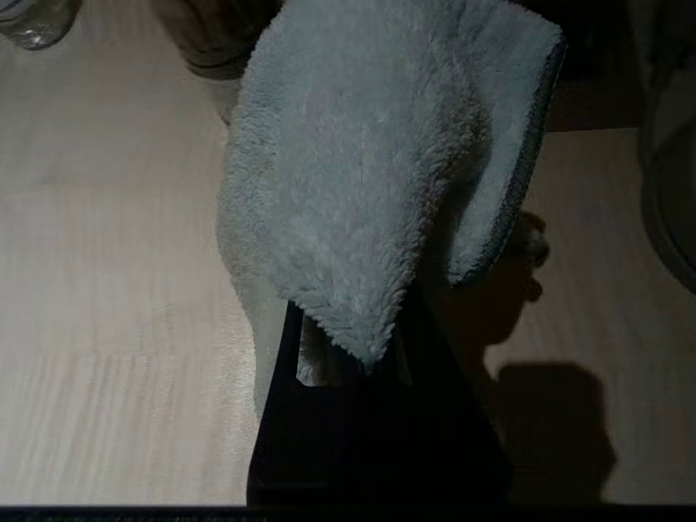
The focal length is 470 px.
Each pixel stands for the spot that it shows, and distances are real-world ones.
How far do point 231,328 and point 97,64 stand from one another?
0.273 meters

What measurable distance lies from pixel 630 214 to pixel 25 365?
1.437 ft

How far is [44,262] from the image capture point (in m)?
0.348

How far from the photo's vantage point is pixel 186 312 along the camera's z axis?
32.7 centimetres

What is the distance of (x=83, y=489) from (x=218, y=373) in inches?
4.69

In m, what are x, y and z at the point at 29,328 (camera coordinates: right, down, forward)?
(-0.241, 0.051, 0.334)

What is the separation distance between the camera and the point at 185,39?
0.234 meters

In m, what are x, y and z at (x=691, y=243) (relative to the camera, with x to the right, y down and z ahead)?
(0.203, -0.010, 0.289)

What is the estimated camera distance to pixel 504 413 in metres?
0.295

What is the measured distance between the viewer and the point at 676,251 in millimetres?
299

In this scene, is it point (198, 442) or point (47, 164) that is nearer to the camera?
point (198, 442)

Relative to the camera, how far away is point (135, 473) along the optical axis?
30.0 centimetres

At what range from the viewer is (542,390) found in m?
0.296

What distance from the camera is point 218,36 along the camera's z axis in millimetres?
230

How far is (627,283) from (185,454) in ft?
1.008

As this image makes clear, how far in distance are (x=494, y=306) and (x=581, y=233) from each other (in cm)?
7.7

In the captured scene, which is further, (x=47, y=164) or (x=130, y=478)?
(x=47, y=164)

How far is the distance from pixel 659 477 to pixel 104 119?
1.536ft

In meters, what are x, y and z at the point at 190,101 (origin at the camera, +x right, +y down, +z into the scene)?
(-0.130, -0.131, 0.376)

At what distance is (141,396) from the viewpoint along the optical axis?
31.4 centimetres
